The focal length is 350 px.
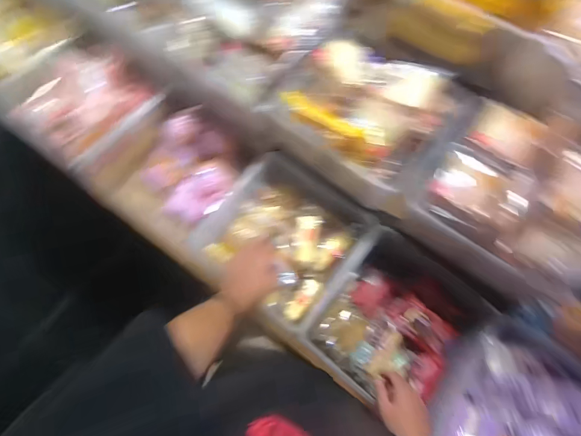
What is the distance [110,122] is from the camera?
0.838 metres

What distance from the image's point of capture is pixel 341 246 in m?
0.794

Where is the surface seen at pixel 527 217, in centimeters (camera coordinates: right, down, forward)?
(37.8, 0.0, 56.1)

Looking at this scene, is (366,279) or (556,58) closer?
(556,58)

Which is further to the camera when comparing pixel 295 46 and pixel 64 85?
pixel 64 85

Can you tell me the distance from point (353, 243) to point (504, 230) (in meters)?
0.301

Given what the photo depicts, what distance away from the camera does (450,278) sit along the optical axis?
762mm

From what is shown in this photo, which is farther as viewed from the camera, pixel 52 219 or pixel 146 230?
pixel 52 219

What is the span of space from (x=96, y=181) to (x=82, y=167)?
0.041m

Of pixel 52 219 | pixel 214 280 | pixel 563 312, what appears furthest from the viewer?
pixel 52 219

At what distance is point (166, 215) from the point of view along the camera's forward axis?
2.909 ft

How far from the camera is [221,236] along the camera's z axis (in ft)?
2.670

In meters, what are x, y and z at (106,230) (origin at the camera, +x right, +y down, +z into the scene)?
(-1.020, 0.072, 1.954)

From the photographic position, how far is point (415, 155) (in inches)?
27.13

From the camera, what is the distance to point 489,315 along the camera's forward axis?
0.728 metres

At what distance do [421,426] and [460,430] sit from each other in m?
0.132

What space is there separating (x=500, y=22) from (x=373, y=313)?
60.5 cm

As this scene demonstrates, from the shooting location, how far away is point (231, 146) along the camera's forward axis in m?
0.859

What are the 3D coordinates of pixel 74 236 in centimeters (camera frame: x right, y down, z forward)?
(-115.3, 9.8, 187.7)

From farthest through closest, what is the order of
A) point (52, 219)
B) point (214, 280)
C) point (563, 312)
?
1. point (52, 219)
2. point (214, 280)
3. point (563, 312)

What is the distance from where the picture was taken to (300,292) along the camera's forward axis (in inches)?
31.81

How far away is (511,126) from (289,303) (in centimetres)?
56.5

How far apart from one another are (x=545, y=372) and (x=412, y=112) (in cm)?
59.2
